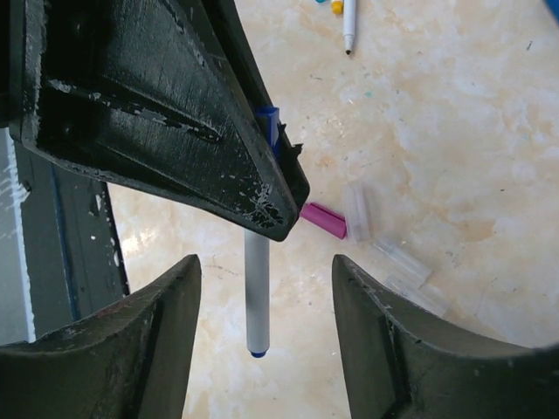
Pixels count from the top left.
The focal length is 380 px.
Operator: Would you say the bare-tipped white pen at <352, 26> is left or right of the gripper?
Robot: Right for the bare-tipped white pen at <352, 26>.
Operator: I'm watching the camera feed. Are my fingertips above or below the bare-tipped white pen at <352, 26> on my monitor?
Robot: In the picture, the fingertips are below the bare-tipped white pen at <352, 26>.
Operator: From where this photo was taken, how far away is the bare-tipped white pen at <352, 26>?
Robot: The camera is 29.2 centimeters from the bare-tipped white pen at <352, 26>.
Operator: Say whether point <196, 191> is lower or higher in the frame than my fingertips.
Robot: In the frame, point <196, 191> appears higher than the fingertips.
